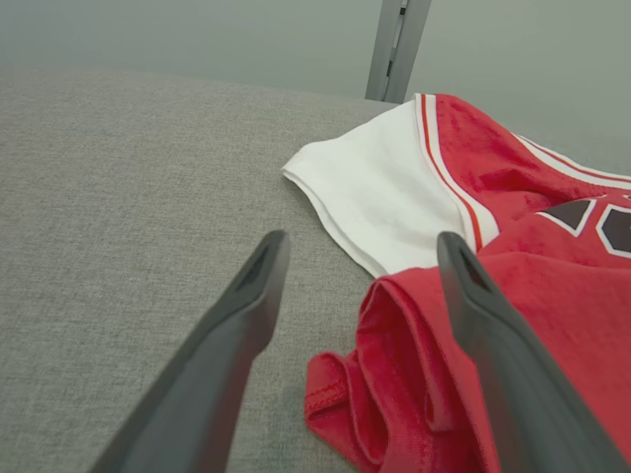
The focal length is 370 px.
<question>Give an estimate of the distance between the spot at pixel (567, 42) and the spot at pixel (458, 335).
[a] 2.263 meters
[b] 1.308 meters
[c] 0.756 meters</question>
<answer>c</answer>
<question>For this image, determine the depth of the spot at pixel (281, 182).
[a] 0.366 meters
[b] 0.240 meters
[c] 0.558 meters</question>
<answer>b</answer>
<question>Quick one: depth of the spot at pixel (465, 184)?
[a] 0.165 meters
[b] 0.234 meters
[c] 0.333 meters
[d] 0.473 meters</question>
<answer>b</answer>
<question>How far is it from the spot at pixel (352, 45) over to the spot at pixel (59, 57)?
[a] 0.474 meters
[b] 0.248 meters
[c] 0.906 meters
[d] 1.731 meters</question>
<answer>a</answer>
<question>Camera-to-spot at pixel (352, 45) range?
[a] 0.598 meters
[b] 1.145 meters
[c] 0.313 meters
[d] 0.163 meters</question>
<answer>a</answer>
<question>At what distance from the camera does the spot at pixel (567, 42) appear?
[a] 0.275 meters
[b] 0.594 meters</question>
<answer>b</answer>
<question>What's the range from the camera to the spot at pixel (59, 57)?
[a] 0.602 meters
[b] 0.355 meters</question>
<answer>a</answer>
